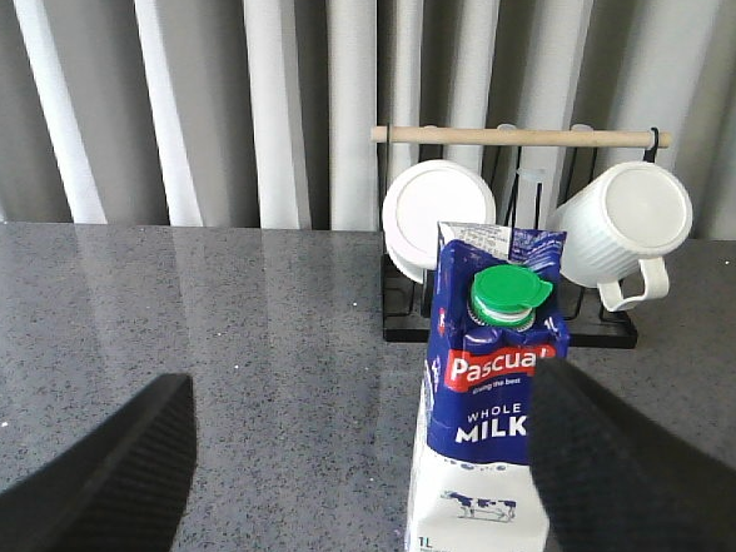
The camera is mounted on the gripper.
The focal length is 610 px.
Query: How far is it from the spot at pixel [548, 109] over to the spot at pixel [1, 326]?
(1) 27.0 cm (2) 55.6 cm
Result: 2
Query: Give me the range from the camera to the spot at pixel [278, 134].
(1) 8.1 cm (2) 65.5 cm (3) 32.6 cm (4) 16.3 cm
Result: 2
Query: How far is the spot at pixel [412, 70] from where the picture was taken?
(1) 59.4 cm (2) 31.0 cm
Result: 1
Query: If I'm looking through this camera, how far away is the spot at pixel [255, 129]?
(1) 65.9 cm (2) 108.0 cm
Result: 1
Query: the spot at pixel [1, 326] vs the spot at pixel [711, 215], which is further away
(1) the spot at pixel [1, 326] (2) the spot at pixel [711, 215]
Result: 2
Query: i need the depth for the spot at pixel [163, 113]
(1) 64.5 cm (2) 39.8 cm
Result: 1
